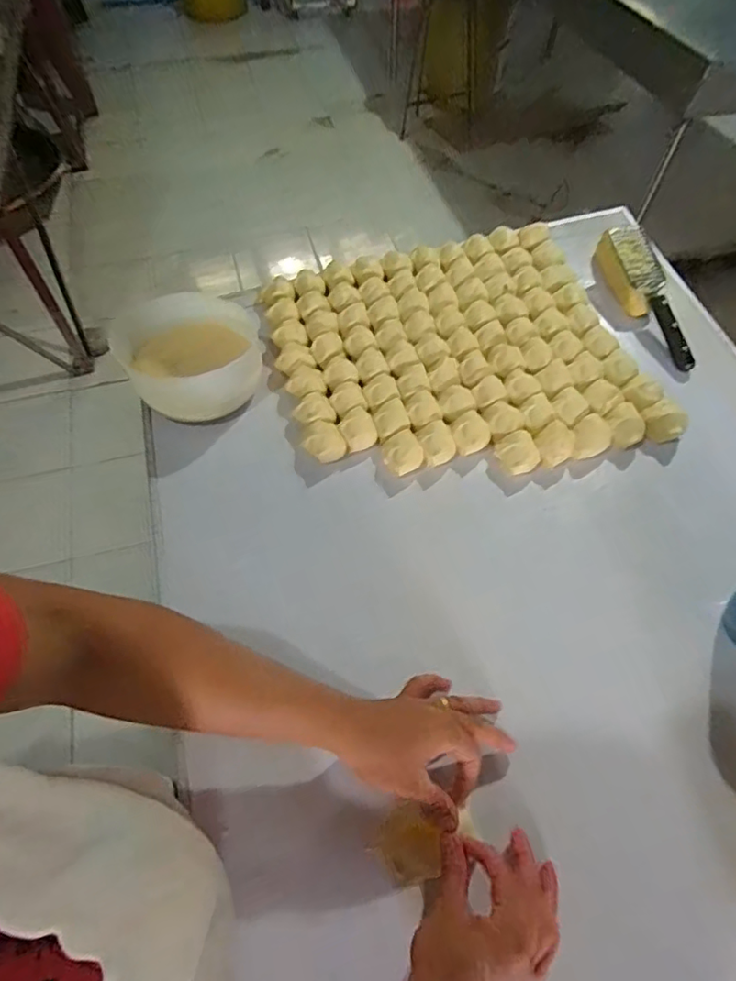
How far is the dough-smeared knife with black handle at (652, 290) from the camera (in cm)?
76.6
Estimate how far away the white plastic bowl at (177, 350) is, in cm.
71.7
